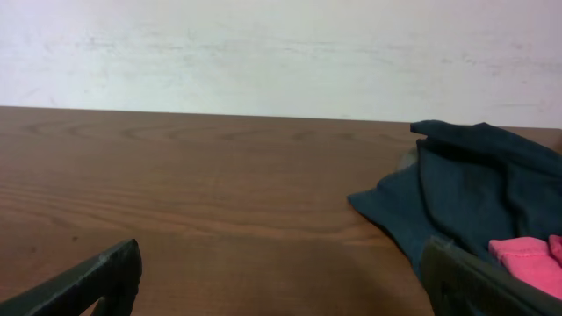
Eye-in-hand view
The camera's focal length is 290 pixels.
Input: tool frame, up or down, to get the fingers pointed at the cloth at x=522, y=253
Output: Down
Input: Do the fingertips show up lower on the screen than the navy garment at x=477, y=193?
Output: Yes
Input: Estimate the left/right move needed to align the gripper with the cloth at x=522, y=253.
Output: Right by 0.226 m
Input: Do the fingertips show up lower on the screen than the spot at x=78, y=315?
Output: No
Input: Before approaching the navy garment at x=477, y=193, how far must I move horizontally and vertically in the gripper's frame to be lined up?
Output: Right by 0.230 m and down by 0.105 m
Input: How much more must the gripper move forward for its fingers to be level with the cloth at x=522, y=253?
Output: Approx. 0.132 m
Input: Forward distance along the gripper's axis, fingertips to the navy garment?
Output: Approx. 0.211 m
